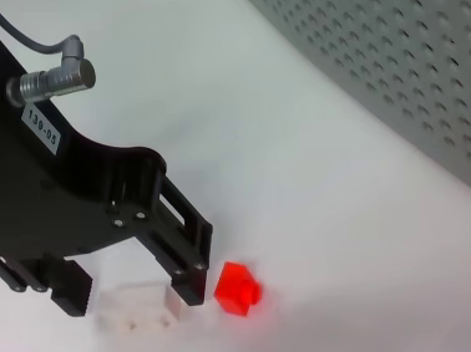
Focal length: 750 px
Seen from the reverse side of a transparent slide of this photo, which side of the small white block @ (137, 311) is the red block @ (237, 287) on: right or left?
A) left
B) right
A) left
Would moving the red block @ (237, 287) a bit to the right, as the camera sees it, bring it sideways closer to the small white block @ (137, 311)?
A) yes
B) no
B) no
